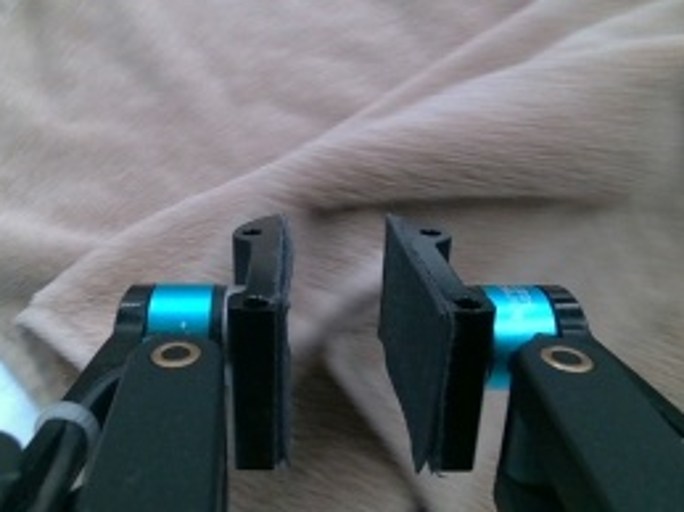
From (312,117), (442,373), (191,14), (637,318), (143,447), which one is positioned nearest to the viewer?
(143,447)

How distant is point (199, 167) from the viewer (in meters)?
0.230

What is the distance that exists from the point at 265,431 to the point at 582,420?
4.2 cm

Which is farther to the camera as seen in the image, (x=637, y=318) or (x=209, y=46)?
(x=209, y=46)

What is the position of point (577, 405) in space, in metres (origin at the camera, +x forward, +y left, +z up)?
(0.066, -0.025, -0.016)

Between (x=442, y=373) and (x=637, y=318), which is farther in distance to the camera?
(x=637, y=318)

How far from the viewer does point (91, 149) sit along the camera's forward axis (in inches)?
9.17

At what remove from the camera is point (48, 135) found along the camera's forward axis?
234 mm

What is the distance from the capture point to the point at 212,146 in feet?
0.779

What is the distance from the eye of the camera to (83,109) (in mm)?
245

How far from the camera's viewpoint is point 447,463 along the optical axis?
0.275 ft

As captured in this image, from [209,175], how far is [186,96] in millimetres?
51

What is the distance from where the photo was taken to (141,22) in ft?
0.923

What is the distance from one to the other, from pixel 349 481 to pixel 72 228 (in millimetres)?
137

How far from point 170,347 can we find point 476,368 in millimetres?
41

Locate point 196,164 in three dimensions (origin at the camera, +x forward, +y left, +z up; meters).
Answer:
(0.232, 0.060, 0.038)

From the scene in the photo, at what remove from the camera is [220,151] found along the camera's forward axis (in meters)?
0.236
